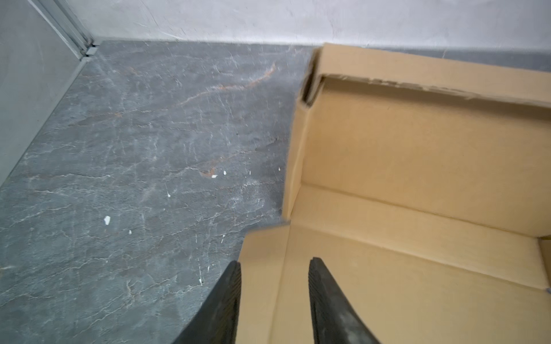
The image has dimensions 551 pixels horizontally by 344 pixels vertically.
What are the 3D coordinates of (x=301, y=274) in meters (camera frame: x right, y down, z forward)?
(0.026, 0.106, 0.195)

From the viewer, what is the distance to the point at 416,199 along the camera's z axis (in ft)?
0.696

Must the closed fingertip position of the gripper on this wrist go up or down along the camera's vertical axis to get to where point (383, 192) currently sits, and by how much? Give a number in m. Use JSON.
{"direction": "up", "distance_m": 0.020}

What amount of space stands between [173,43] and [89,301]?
0.393 m

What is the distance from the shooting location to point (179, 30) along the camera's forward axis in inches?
15.58

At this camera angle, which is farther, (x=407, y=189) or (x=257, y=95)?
(x=257, y=95)

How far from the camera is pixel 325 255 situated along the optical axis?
202 millimetres

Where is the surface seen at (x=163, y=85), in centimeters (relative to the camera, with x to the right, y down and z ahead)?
(-18.9, -12.3, 32.8)

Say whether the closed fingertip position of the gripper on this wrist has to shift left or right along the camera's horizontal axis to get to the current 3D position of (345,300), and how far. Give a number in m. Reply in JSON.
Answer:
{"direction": "right", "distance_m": 0.022}

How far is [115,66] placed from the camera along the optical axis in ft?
1.137

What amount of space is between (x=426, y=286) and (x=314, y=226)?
11.7cm

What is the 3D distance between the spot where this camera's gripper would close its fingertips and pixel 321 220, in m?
0.135

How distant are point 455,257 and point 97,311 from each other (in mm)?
365

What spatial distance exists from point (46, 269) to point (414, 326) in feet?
1.223

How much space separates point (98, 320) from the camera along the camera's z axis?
187mm

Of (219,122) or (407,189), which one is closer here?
(407,189)

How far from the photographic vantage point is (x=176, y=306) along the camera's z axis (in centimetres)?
19.2

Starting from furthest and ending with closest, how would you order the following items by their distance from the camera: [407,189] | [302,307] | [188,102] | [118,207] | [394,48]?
[394,48], [188,102], [118,207], [407,189], [302,307]

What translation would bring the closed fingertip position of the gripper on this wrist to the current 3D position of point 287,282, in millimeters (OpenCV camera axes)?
(13, 61, 98)

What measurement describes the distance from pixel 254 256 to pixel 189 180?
0.124 m

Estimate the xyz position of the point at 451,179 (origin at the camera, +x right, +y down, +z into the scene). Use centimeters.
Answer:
(16.7, 1.4, 18.2)

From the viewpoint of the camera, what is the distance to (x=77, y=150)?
27.0cm

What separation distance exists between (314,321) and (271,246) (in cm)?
14.8

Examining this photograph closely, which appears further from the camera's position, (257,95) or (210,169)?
(257,95)

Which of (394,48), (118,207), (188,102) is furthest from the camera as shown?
(394,48)

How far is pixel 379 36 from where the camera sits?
15.57 inches

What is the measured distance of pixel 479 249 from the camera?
205mm
